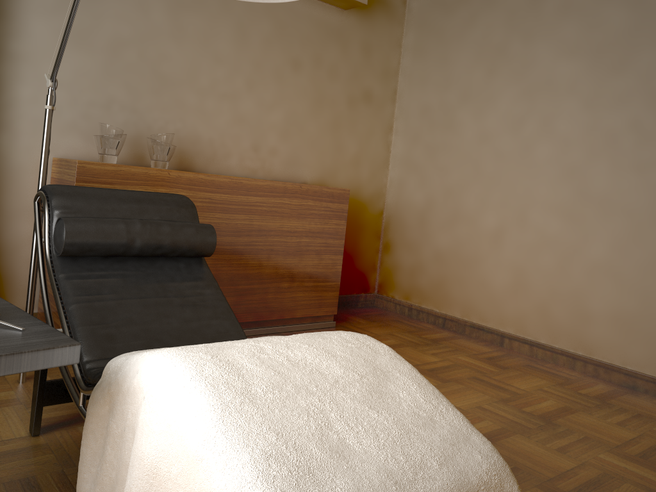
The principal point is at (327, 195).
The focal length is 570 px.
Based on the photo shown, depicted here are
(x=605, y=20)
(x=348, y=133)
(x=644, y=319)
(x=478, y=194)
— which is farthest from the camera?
(x=348, y=133)

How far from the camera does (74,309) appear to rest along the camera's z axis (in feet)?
5.71

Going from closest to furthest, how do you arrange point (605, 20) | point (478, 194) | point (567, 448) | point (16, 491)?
point (16, 491) < point (567, 448) < point (605, 20) < point (478, 194)

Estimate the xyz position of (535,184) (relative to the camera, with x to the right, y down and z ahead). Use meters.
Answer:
(1.29, -0.06, 3.51)

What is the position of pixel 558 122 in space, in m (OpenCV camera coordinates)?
(1.40, -0.44, 3.42)

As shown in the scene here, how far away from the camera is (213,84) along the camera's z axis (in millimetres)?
3444

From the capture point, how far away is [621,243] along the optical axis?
310 centimetres

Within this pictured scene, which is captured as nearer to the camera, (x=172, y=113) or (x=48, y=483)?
(x=48, y=483)

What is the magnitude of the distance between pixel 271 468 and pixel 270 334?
2.42m

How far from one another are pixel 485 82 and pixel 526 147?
0.56 meters

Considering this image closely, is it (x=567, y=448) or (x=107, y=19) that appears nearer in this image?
(x=567, y=448)

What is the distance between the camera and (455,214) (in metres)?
3.96

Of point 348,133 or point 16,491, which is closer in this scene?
point 16,491

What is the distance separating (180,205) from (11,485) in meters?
1.09

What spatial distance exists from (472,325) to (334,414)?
113 inches

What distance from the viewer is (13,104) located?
9.08 feet

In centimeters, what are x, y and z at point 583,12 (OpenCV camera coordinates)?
(152, -108, 335)

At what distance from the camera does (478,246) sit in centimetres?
380

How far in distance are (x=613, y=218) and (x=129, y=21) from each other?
288 cm

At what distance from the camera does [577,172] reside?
331 centimetres

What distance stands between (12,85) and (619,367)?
3451mm

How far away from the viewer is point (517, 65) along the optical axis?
3.67 metres

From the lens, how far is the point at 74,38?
2921mm
